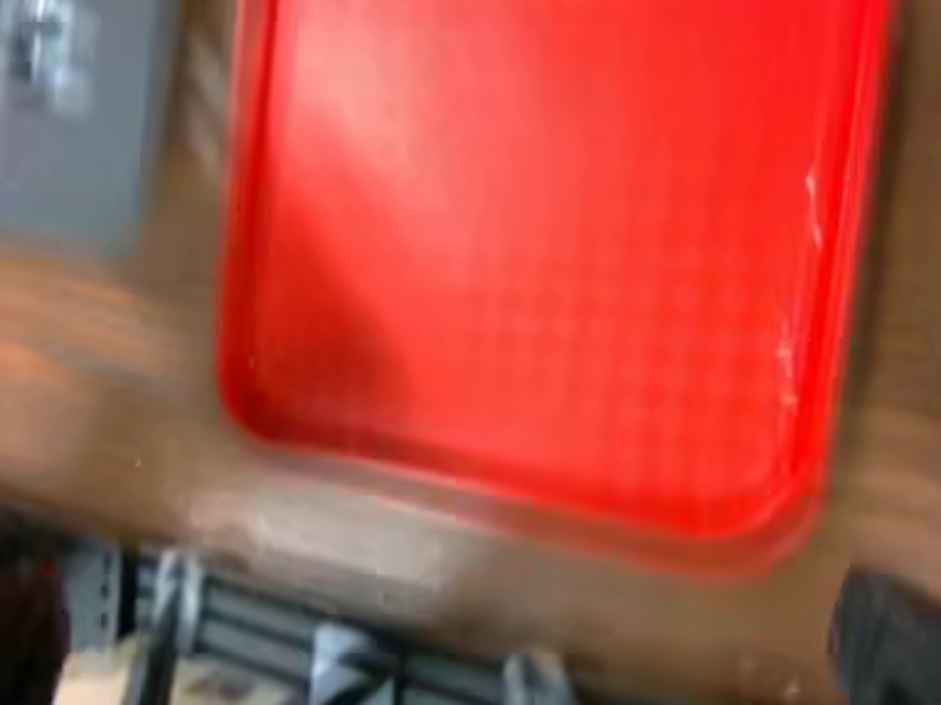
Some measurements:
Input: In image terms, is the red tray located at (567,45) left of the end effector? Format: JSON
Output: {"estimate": false}
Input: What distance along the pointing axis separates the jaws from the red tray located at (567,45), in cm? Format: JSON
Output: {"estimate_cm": 31.2}
